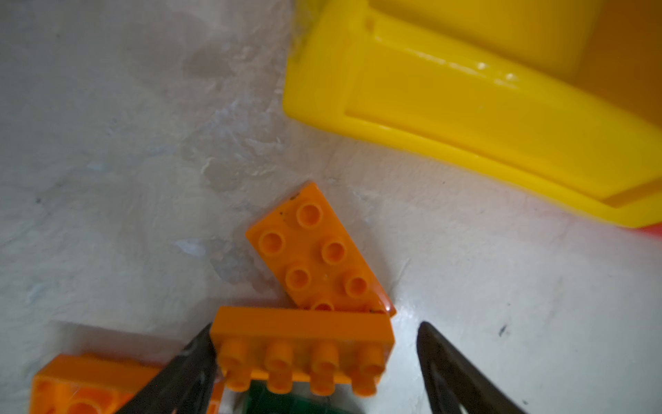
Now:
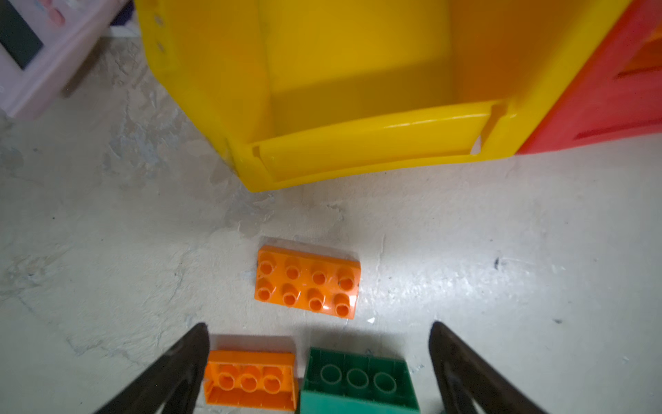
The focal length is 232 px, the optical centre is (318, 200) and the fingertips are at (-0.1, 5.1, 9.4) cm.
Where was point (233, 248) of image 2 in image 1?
[180, 196]
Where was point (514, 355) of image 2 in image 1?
out of view
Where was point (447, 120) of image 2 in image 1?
[643, 145]
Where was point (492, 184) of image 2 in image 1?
[536, 244]
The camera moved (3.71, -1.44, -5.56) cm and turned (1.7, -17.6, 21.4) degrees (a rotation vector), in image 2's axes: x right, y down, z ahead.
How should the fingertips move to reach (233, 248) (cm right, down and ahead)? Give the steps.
Same point in image 1: (180, 196)
Lens distortion: small
Corrected for the turn = (180, 196) rotated by (-1.7, 17.6, -21.4) degrees = (270, 235)
Shift in x = 270 - 233 = 37 px
Pixels from centre = 270 - 318 = -48 px
Depth = (focal length * move right - pixels from centre * move ahead) / shift = (232 * 3.71 - (-48) * (-5.56)) / 37 = (860.72 - 266.88) / 37 = 593.84 / 37 = 16.0 cm
Right of the camera ~ -5.9 cm
Down from the camera ~ 3.1 cm
From the fingertips = (right, down, depth) - fingertips = (-5.9, 3.1, 16.0) - (-0.1, 5.1, 9.4) = (-5.8, -2.0, 6.6) cm
Between the fingers? no
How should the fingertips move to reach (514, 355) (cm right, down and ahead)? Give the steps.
Same point in image 1: out of view, so can't triangulate
Depth by eye ~ 14.2 cm
Right of the camera ~ 12.1 cm
Down from the camera ~ 8.9 cm
From the fingertips = (right, down, depth) - fingertips = (12.1, 8.9, 14.2) - (-0.1, 5.1, 9.4) = (12.2, 3.8, 4.8) cm
Between the fingers? no
